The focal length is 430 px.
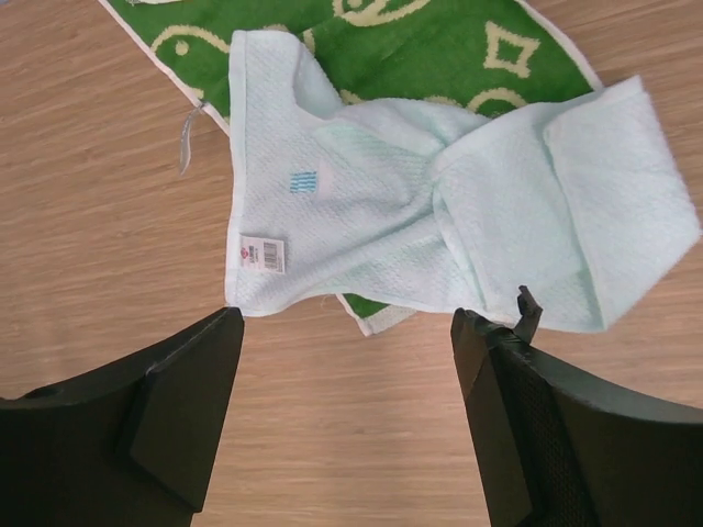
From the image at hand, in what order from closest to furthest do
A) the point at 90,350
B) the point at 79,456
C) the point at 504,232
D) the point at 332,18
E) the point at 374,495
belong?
the point at 79,456
the point at 504,232
the point at 332,18
the point at 374,495
the point at 90,350

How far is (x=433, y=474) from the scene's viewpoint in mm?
357

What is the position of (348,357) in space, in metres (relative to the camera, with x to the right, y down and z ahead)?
(-0.004, 0.080, 0.365)

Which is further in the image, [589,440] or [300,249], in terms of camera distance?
[300,249]

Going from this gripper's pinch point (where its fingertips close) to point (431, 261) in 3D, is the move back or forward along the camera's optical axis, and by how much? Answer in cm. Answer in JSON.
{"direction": "forward", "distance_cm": 17.6}

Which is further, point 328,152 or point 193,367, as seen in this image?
point 328,152

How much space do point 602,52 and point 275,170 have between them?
249 millimetres

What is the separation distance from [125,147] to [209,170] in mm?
92

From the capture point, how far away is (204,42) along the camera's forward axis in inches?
14.20

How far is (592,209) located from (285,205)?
0.226 m

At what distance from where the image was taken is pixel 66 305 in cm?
44.6

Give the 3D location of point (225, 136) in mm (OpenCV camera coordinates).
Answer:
(-110, -109, 369)

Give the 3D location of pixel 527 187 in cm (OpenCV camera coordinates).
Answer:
(11.7, -5.1, 28.8)

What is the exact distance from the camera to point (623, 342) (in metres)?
0.303

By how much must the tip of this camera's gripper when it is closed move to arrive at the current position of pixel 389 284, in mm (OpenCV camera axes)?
(31, -1, 185)

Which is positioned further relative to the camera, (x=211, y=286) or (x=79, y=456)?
(x=211, y=286)

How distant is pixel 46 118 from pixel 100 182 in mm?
88

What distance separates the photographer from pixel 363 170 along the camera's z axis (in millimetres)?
327

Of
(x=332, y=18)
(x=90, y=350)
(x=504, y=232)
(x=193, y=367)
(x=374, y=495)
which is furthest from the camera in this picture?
(x=90, y=350)

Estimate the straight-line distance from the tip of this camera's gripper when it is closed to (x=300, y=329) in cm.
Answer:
23.2

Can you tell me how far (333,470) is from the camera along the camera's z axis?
0.384m

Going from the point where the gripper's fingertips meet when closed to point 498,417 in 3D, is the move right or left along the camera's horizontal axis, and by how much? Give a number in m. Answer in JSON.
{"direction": "right", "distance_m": 0.038}

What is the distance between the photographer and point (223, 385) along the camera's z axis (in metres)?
0.127

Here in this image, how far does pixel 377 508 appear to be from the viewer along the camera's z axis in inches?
14.83

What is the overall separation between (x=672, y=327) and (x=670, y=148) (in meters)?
0.121

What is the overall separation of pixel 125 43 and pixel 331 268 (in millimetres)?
279

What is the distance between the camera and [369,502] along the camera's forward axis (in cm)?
37.8
